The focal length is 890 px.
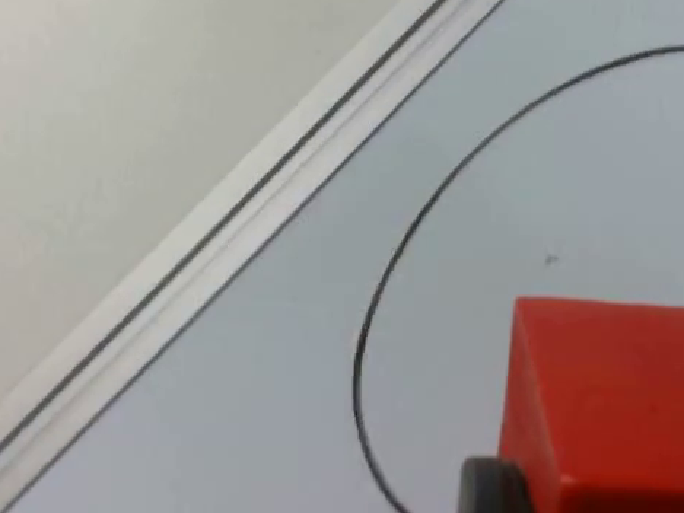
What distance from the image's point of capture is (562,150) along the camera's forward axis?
8.20 inches

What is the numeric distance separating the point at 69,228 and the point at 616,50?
5.35 inches

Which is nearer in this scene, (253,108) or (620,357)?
(620,357)

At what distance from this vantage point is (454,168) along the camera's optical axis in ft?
0.683

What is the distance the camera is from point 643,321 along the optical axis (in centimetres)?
11.5

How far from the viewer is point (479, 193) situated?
0.679 feet

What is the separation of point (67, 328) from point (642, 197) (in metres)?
0.136

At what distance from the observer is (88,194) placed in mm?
213

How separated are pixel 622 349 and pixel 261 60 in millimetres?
136

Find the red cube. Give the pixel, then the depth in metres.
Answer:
(674, 436), 0.087 metres

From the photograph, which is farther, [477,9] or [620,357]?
[477,9]

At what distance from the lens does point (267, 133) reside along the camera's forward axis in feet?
0.702

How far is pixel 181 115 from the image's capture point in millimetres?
216

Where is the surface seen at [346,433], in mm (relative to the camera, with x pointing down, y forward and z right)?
(40, 198, 1)

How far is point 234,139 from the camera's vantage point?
0.703 ft

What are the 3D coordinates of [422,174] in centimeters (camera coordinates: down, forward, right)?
(-1.9, 20.8, 1.9)

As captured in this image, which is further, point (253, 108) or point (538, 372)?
point (253, 108)
